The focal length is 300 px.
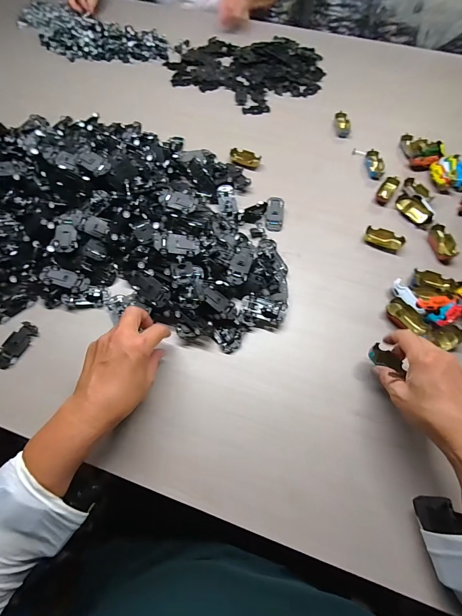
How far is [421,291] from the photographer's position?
473mm

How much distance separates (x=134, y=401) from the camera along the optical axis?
324 millimetres

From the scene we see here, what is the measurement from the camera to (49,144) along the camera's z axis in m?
0.486

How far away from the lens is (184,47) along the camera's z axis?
0.804 m

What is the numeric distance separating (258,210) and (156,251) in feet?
0.647

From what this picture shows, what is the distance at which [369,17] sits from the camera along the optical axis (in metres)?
1.613

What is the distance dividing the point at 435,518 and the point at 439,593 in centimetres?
6.8

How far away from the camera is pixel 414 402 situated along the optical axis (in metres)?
0.309

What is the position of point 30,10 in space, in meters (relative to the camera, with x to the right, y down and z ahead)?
(-0.582, -0.861, 0.871)

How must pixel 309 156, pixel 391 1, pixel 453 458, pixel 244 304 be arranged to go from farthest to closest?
pixel 391 1 > pixel 309 156 > pixel 244 304 > pixel 453 458

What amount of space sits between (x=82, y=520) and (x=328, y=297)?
0.421m

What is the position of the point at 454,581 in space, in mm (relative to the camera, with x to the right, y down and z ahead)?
(207, 254, 279)

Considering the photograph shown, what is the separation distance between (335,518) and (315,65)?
3.146ft

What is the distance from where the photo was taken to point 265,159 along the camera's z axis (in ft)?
1.981

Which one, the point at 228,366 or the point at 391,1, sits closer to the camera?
the point at 228,366

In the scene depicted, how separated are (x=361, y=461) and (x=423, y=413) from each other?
0.334 feet

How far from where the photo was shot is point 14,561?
0.886ft

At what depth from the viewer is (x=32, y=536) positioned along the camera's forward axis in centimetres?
27.8

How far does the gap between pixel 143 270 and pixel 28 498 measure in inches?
10.97

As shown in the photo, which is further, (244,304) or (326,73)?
(326,73)

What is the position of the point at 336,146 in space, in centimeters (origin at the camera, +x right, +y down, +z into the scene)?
(22.2, -34.0, 63.4)

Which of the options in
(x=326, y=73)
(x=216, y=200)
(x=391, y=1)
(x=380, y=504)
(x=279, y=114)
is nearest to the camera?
(x=380, y=504)

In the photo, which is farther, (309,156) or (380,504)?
(309,156)
